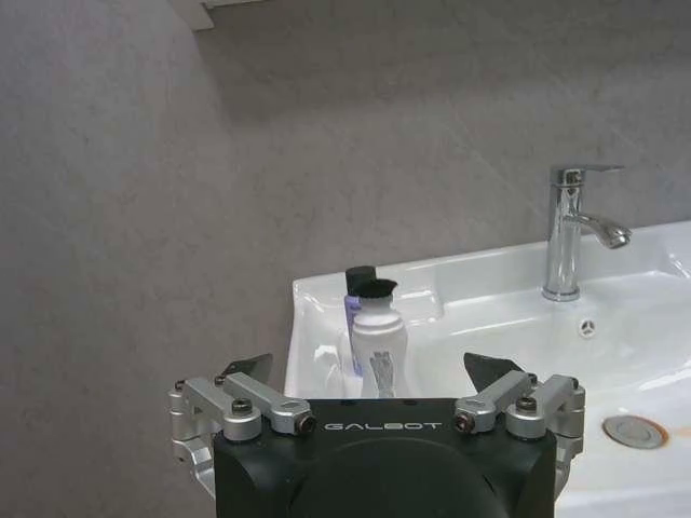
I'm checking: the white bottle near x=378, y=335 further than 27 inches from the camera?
Nope.

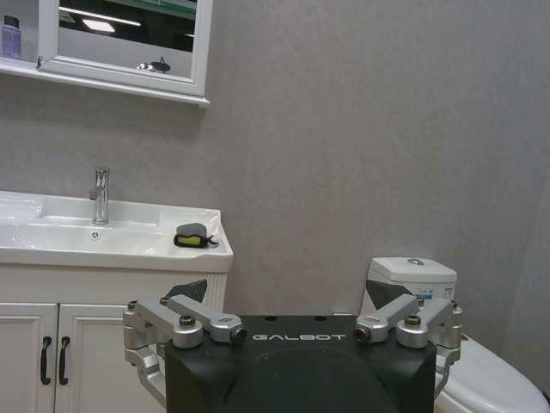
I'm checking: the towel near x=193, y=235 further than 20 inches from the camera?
Yep.

